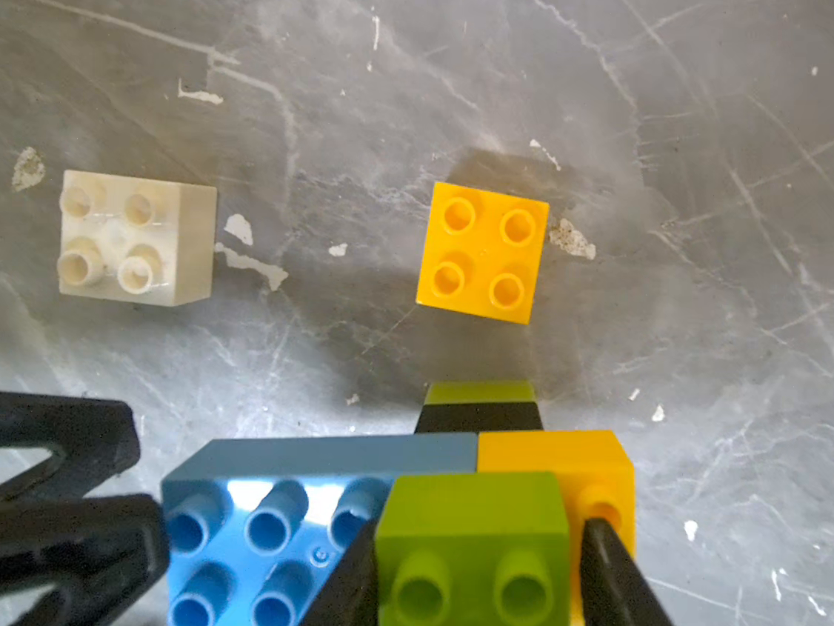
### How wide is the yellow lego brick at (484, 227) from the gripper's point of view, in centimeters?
Just about 3.1cm.

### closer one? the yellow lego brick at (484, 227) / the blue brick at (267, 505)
The blue brick is the nearer one.

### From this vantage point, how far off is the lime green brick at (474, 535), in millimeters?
I'd say 77mm.

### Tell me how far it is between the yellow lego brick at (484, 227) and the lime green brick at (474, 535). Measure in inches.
Close to 2.9in.

